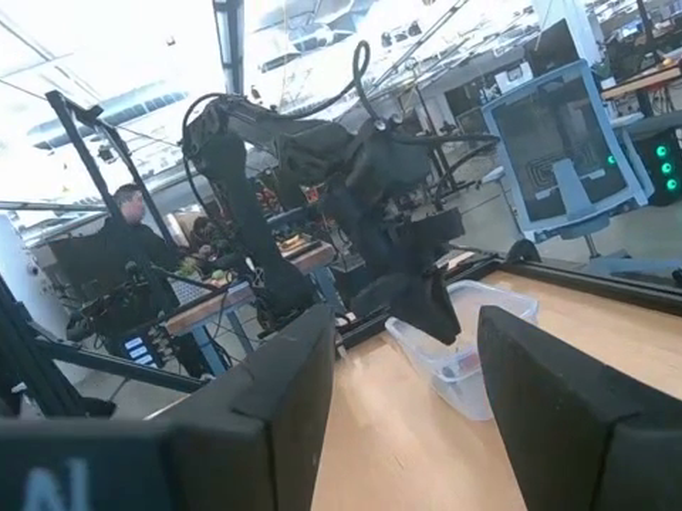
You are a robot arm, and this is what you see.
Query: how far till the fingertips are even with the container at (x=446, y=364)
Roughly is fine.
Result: 27 centimetres
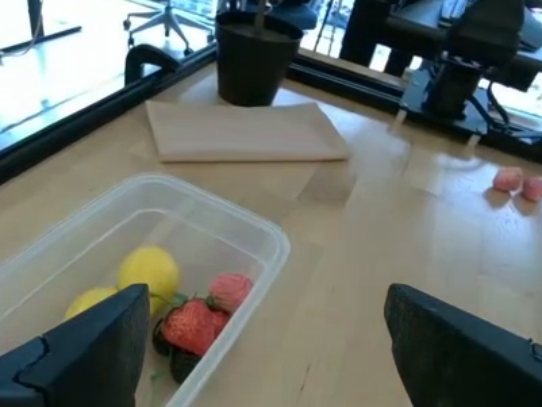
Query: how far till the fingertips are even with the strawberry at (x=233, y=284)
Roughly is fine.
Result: 16 centimetres
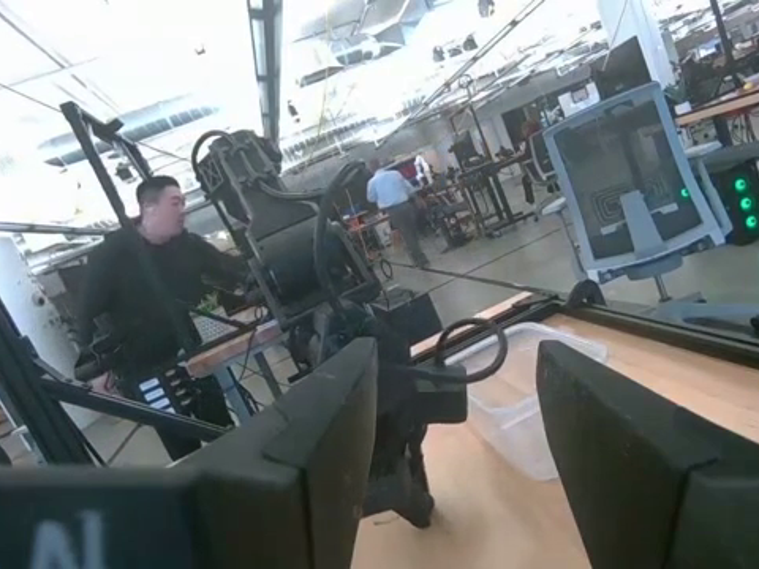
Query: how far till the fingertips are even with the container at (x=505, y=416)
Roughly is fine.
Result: 26 centimetres
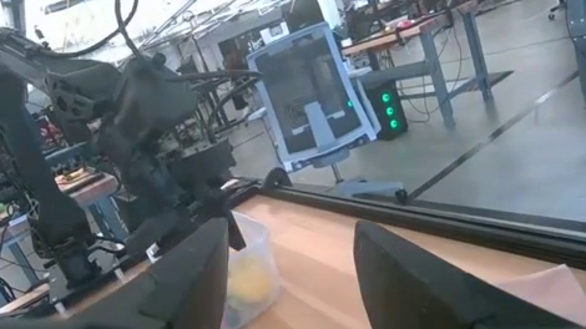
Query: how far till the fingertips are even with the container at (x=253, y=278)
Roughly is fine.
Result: 28 centimetres
